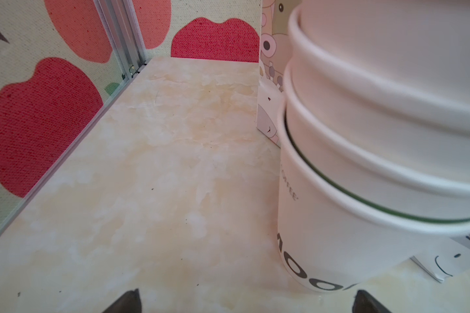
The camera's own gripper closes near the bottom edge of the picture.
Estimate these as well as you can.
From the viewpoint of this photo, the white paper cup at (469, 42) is 39 mm away.
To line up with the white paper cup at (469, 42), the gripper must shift right.
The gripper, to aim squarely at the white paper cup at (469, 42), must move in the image up.
